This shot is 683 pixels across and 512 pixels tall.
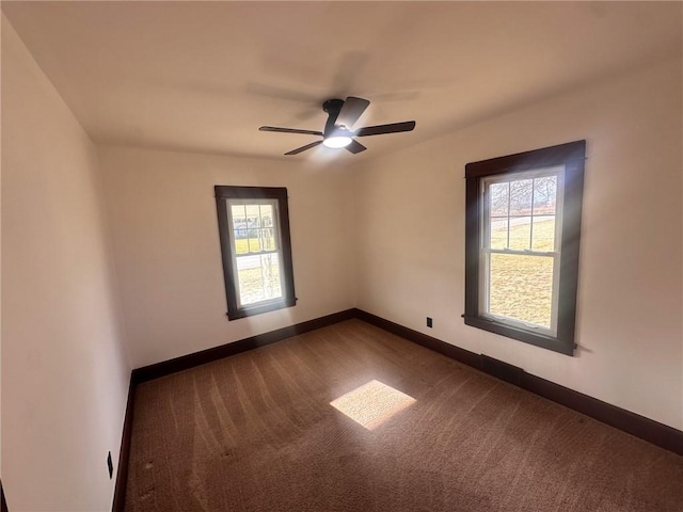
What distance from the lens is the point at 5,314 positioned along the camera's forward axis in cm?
88

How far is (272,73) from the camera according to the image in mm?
1684

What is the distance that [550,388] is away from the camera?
2.50 meters

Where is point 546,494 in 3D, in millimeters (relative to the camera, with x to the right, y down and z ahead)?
(1184, 1375, 1700)

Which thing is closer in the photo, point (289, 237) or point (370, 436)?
point (370, 436)

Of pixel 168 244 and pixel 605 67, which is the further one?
pixel 168 244

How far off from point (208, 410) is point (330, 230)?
265 cm

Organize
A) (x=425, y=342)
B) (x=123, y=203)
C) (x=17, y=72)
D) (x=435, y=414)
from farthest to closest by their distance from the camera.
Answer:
(x=425, y=342), (x=123, y=203), (x=435, y=414), (x=17, y=72)

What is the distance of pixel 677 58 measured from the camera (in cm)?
173

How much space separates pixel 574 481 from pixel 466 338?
1440mm

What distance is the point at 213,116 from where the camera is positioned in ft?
7.42

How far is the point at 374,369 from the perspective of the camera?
3145mm

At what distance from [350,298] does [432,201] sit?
2.09 meters

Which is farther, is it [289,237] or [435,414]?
[289,237]

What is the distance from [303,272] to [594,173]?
3.22 meters

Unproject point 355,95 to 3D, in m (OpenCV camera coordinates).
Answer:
(0.10, -1.10, 2.02)

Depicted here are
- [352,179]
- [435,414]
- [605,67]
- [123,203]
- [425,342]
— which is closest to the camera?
[605,67]

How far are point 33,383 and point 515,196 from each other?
3.18m

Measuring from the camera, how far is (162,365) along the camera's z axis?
10.5 ft

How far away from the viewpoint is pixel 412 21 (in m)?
1.32

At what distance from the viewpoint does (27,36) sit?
4.10 ft

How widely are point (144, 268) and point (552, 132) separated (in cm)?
391

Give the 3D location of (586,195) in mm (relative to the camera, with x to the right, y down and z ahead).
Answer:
(1790, -441, 2156)
